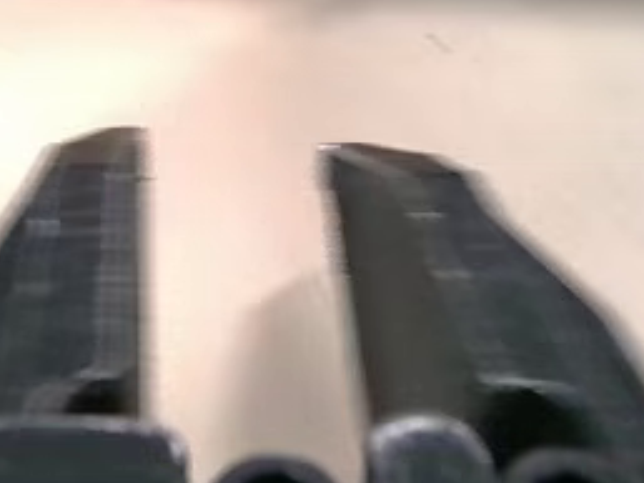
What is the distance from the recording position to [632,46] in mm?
137

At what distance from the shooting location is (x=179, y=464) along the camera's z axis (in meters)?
0.054

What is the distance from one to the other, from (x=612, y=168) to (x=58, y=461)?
0.312 feet

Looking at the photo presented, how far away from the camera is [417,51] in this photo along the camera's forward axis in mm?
139

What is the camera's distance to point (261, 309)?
4.81 inches

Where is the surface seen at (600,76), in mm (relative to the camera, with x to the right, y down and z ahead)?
(36, -22, 136)

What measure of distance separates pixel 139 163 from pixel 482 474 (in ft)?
0.154

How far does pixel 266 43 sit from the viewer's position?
140 mm

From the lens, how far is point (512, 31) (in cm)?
13.8

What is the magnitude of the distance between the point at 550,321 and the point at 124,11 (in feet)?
0.305

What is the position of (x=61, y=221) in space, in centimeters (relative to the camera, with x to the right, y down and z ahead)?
(-2.1, -0.2, 7.7)

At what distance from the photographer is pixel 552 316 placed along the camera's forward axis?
0.074 meters

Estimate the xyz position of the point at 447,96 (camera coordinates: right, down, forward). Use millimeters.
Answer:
(17, -20, 136)

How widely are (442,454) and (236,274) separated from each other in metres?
0.069

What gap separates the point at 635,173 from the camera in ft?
0.426

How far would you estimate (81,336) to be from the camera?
0.066 metres
